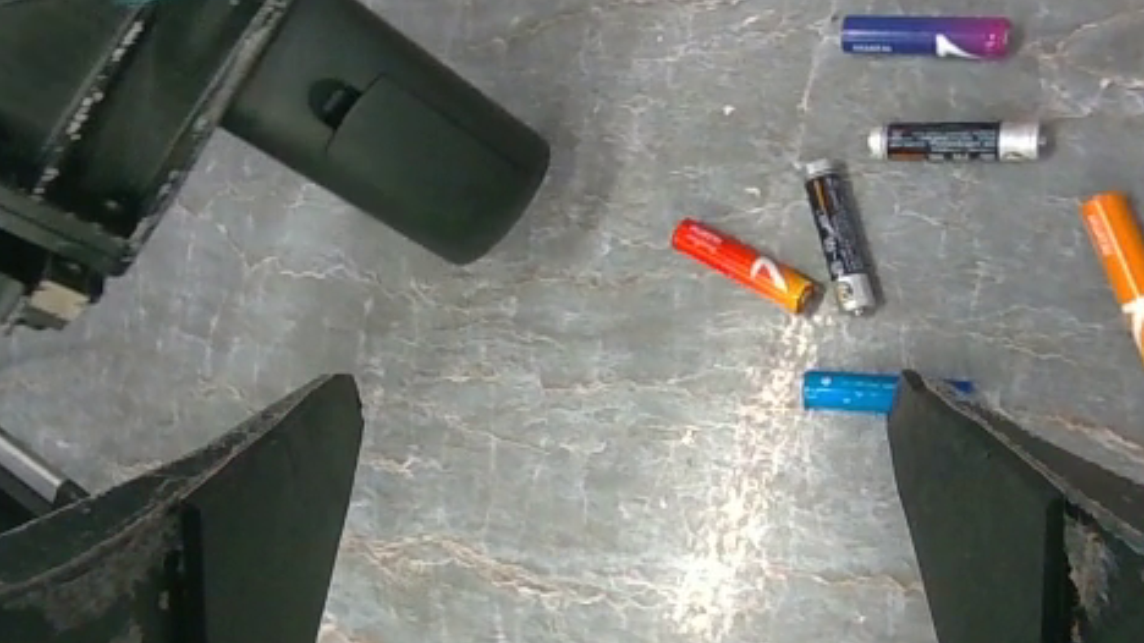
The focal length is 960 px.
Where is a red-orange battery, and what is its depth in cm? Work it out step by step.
Pixel: (761, 272)
Endpoints: (676, 228), (809, 299)
Size in pixels = √((809 − 676)² + (299 − 228)²) = 151 px
Actual size ≈ 4.4 cm
Distance from the camera = focal length × actual size ÷ size in pixels = 960 × 4.4 ÷ 151 = 28.0 cm
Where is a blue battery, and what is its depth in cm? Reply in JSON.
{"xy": [825, 392], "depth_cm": 25.1}
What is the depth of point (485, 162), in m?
0.26
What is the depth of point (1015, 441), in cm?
11.4
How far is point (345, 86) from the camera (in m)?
0.24
